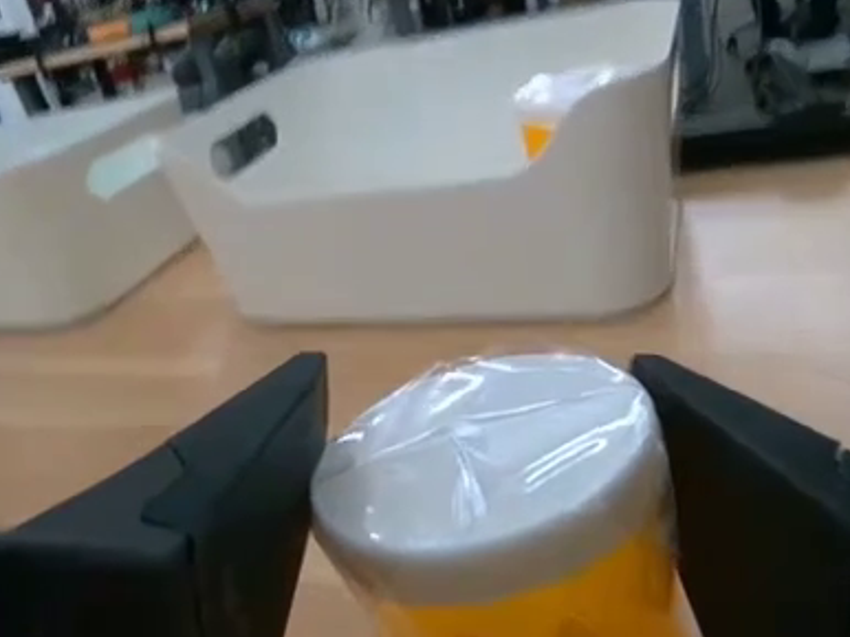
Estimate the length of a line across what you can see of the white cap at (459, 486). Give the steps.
True size ≈ 4.2 cm
Edges: (317, 534), (655, 421)
Size in the image = √((655 − 317)² + (534 − 421)²) = 356 px
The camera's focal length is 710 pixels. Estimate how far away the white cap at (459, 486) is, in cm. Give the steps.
Depth = focal length × true size ÷ size in the image = 710 × 4.2 ÷ 356 = 8.4 cm
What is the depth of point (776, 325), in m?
0.22
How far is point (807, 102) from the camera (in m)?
0.31
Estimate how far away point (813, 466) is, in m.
0.07
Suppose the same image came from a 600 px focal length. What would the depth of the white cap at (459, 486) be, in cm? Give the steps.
Depth = focal length × true size ÷ size in the image = 600 × 4.2 ÷ 356 = 7.1 cm
